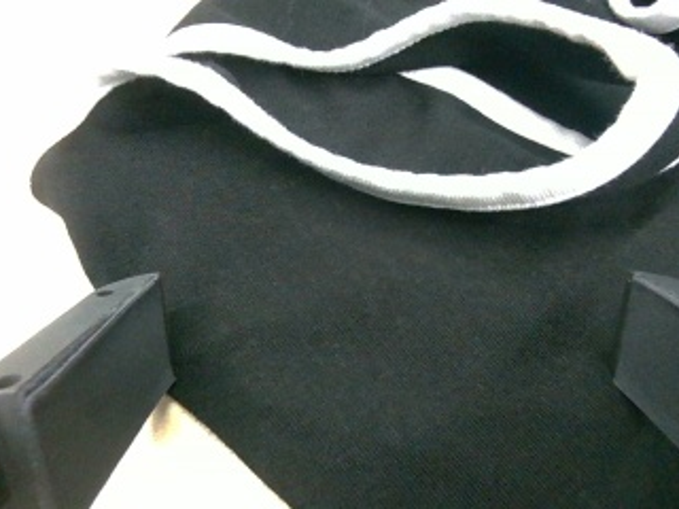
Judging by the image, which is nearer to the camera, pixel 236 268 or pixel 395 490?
pixel 395 490

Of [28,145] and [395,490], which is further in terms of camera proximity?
[28,145]

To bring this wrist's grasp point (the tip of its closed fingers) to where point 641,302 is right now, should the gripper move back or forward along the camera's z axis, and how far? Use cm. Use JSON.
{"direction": "back", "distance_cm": 3.2}

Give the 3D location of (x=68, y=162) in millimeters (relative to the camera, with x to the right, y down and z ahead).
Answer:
(-80, -27, 139)

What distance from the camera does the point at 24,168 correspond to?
13.9cm

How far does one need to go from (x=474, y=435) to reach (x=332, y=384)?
2.9 centimetres

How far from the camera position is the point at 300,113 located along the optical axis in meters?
0.145

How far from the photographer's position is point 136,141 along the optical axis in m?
0.143

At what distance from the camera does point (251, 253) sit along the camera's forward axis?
111 millimetres

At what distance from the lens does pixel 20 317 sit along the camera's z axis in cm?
12.5

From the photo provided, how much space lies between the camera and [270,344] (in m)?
0.097

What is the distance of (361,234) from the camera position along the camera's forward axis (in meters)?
0.112

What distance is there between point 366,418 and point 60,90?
0.507ft

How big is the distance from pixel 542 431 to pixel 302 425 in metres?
0.045

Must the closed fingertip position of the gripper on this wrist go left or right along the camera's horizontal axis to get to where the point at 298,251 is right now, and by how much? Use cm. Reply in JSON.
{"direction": "left", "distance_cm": 2.3}

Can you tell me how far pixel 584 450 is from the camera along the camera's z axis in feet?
0.274

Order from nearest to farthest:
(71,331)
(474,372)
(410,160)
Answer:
(71,331), (474,372), (410,160)

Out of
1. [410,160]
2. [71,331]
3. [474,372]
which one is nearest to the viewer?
[71,331]

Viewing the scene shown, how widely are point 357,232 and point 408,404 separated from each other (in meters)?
0.043

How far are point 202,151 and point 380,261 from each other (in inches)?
2.62

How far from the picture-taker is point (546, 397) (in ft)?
0.287

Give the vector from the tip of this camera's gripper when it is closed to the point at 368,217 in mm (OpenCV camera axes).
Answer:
(-6, -17, 2)

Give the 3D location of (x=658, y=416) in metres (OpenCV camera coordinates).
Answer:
(0.055, 0.028, 0.077)

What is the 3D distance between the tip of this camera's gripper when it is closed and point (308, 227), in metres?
0.025

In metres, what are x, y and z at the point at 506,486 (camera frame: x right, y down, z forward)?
(0.030, 0.042, 0.082)

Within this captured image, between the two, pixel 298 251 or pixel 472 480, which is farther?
pixel 298 251
